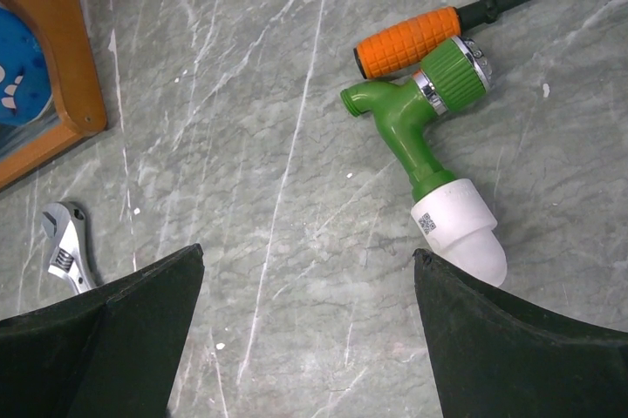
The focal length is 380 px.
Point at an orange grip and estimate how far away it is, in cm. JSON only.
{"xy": [396, 47], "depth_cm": 23.0}
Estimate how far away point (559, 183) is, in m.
0.218
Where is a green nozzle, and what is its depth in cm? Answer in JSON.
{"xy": [450, 83], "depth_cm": 20.9}
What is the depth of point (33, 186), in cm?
39.8
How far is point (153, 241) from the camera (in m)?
0.333
